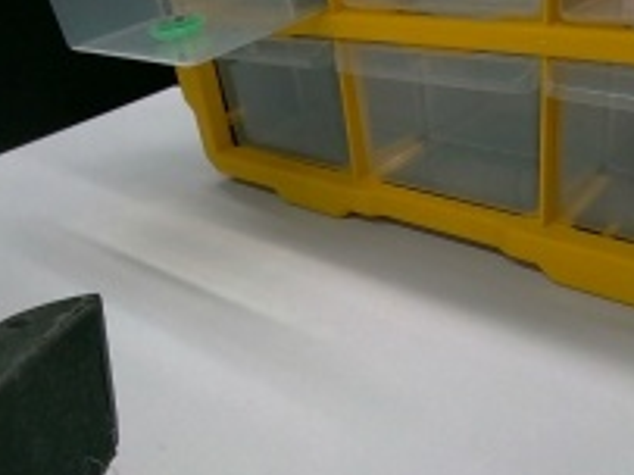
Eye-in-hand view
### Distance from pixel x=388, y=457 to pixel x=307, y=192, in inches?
Pixel x=307, y=192 and pixel x=388, y=457 are 8.4 inches apart.

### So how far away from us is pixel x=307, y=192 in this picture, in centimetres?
Looking through the camera, pixel x=307, y=192 is about 42.5 centimetres away.

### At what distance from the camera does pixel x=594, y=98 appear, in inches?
In this image, the depth of pixel x=594, y=98 is roughly 10.5 inches.

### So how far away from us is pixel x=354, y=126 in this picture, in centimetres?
The camera sees pixel x=354, y=126 at a depth of 38.6 centimetres.

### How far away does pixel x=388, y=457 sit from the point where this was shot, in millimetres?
Pixel x=388, y=457 is at a depth of 244 millimetres.

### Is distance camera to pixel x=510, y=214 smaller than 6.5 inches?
No.

